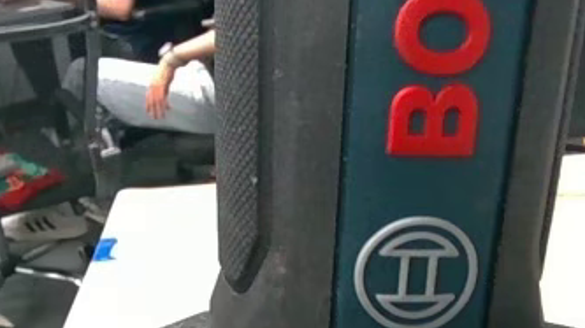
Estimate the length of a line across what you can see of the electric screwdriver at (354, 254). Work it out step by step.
Actual size ≈ 3.2 cm
Endpoints: (220, 252), (541, 258)
Apparent size = √((541 - 220)² + (258 - 252)²) = 321 px
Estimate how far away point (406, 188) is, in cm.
6.2
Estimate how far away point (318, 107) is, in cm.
6.1
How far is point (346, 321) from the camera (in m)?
0.066
